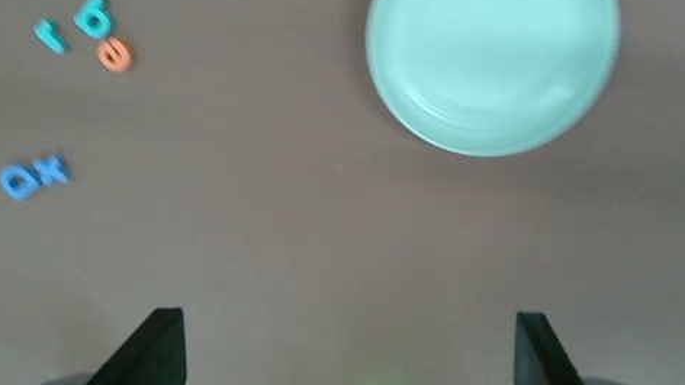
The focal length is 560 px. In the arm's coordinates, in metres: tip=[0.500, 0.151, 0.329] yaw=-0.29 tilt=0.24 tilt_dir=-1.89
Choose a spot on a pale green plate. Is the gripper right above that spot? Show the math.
Pale green plate: pixel (491, 31)
Where the gripper would land: (377, 61)
Gap right in the image ≈ 0.094 m
Gap up in the image ≈ 0.020 m
Image right, in the arm's axes = (cos(yaw), sin(yaw)) = (cos(-0.29), sin(-0.29)) = (0.958, -0.286)
Image up, in the arm's axes = (-sin(yaw), cos(yaw)) = (0.286, 0.958)
Move = gap right × image right + gap up × image up = 0.094 × (0.958, -0.286) + 0.020 × (0.286, 0.958) = (0.096, -0.008) m
Target = tip + move = (0.500, 0.151) + (0.096, -0.008) = (0.596, 0.143) m
Distance to move = √(0.096² + (-0.008)²) = 0.096 m
Lined up (within 0.02 m)? 0.096 ≥ 0.02, so no
